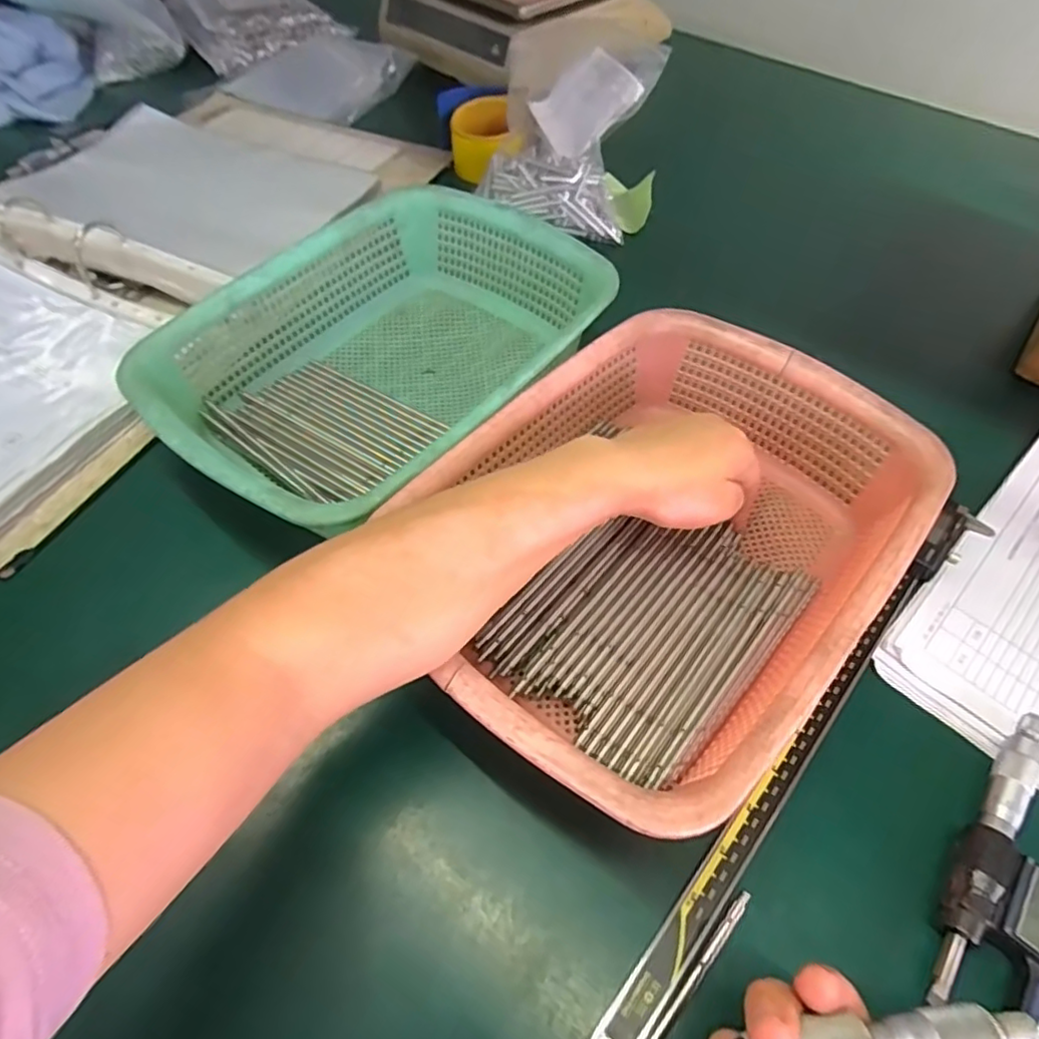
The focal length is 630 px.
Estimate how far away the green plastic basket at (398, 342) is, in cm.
45.1
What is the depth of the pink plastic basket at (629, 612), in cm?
36.4
